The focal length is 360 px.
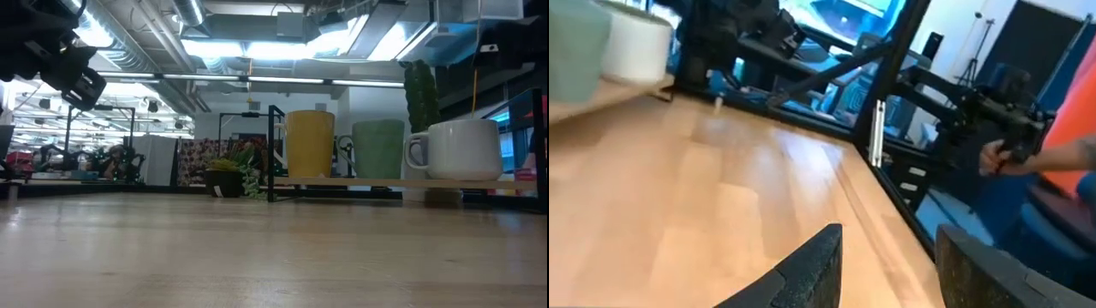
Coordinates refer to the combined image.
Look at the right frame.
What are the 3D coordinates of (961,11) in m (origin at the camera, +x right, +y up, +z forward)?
(1.196, 1.223, 3.043)

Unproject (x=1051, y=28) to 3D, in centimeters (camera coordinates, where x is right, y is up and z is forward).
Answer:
(175.3, 96.7, 263.8)

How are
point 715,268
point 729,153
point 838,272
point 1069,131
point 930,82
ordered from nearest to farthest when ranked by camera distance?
point 838,272 → point 715,268 → point 729,153 → point 930,82 → point 1069,131

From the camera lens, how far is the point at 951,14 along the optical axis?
3056mm

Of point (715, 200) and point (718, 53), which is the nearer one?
point (715, 200)

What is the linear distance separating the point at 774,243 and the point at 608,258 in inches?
6.01

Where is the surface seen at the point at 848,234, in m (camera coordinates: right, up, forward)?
(0.035, -0.106, 0.466)

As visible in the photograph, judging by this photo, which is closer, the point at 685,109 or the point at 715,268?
the point at 715,268

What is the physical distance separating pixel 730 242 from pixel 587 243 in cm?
11.9

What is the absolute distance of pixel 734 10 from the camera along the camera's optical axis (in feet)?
1.730

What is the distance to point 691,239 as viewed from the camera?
0.351 meters

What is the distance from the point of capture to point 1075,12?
8.684 ft

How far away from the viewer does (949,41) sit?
10.294 feet

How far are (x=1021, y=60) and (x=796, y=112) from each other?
8.687 feet

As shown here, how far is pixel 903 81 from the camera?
1.005m

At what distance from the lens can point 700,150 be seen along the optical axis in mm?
522

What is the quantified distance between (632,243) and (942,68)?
3278 mm

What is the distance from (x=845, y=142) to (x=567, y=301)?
61.9 centimetres

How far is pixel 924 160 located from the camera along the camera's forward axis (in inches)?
34.64

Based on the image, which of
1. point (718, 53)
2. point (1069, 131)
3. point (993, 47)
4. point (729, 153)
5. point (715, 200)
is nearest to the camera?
point (715, 200)

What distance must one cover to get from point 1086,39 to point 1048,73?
31.9cm

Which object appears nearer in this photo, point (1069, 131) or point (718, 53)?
point (718, 53)

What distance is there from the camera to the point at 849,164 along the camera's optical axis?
2.298 ft
